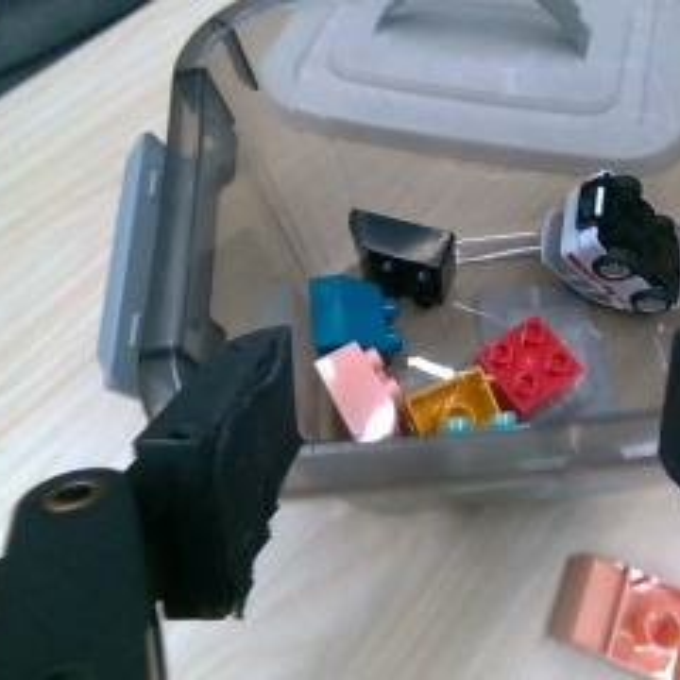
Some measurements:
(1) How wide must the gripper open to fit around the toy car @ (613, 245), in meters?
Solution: approx. 0.063 m
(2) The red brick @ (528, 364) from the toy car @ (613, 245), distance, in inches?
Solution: approx. 2.3 in
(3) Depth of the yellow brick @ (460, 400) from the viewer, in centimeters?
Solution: approx. 24.6 cm
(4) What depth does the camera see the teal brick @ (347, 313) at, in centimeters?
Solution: approx. 25.3 cm
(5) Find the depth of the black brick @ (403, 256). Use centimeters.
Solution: approx. 26.1 cm
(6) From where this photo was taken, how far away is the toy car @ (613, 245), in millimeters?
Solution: approx. 239 mm
